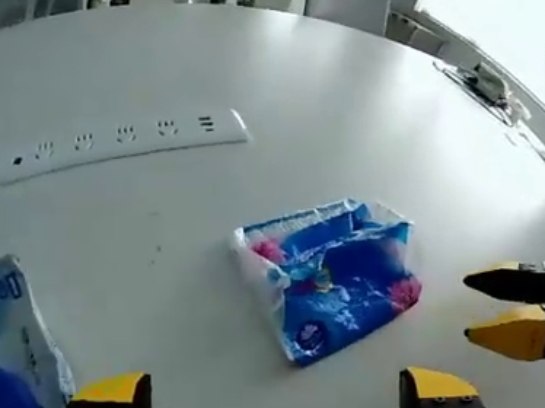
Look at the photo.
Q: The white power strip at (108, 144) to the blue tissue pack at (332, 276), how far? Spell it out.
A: twenty-three centimetres
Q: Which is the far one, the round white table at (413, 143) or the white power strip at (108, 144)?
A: the round white table
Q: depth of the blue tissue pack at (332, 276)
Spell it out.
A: twenty-one centimetres
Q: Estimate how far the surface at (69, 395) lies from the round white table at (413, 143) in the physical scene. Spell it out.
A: forty-nine centimetres
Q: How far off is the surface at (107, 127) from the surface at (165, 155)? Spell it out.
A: eight centimetres
